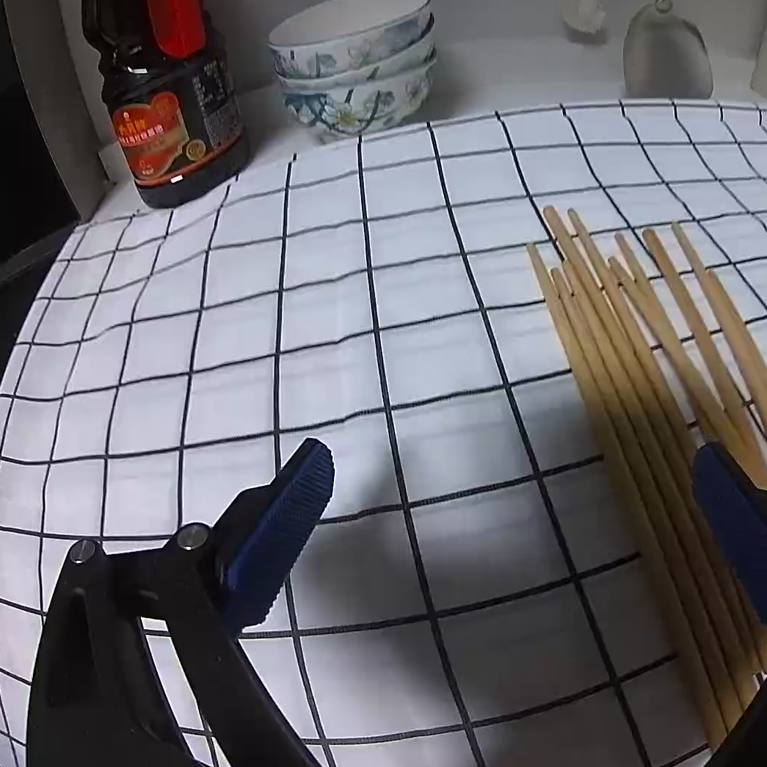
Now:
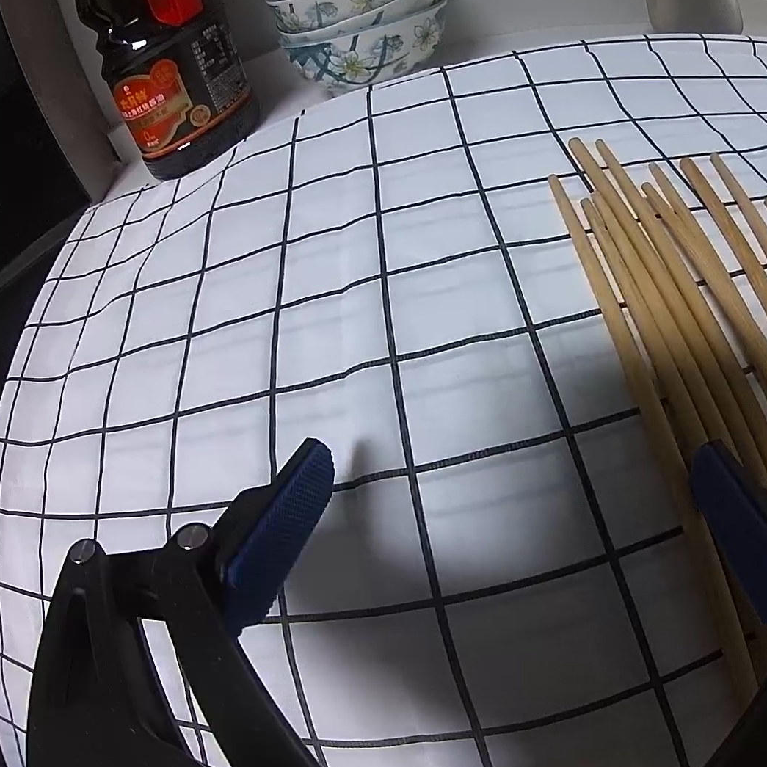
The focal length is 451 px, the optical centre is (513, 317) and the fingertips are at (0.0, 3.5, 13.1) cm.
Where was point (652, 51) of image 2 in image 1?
[625, 117]
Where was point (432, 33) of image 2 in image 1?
[421, 89]
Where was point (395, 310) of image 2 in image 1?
[388, 364]
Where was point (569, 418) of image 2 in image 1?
[539, 464]
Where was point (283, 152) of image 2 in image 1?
[277, 197]
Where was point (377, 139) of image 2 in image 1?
[367, 193]
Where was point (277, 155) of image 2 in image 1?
[272, 199]
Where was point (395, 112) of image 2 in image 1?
[385, 168]
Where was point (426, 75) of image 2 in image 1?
[414, 131]
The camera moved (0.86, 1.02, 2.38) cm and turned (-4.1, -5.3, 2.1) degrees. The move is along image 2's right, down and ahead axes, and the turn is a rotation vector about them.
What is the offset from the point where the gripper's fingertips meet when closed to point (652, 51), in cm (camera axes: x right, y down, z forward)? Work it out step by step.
In image 1: (625, 117)
Lens distortion: too large to triangulate
Estimated depth ≈ 25.7 cm
Right of the camera ≈ 9.5 cm
Down from the camera ≈ -18.1 cm
From the fingertips = (right, down, depth) - fingertips = (9.5, -18.1, 25.7) - (0.0, 3.5, 13.1) = (9.5, -21.6, 12.6) cm
Between the fingers? no
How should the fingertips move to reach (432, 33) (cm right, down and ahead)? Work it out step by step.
In image 1: (421, 89)
Lens distortion: too large to triangulate
Estimated depth ≈ 24.6 cm
Right of the camera ≈ -5.2 cm
Down from the camera ≈ -18.4 cm
From the fingertips = (right, down, depth) - fingertips = (-5.2, -18.4, 24.6) - (0.0, 3.5, 13.1) = (-5.2, -21.9, 11.5) cm
Between the fingers? no
